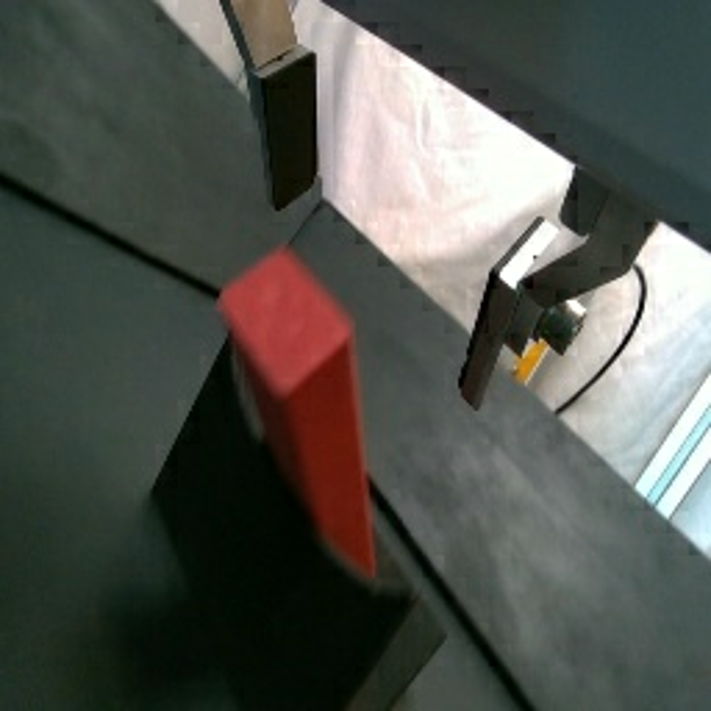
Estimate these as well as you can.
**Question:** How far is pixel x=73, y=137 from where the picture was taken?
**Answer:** 37 cm

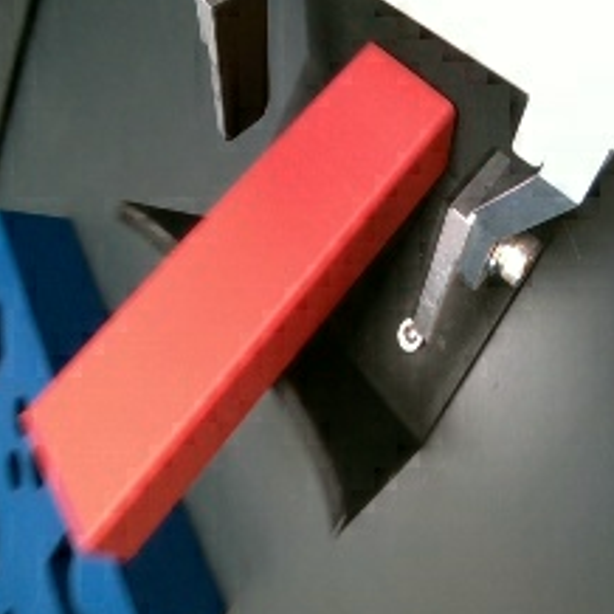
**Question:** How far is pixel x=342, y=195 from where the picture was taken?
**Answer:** 14 cm

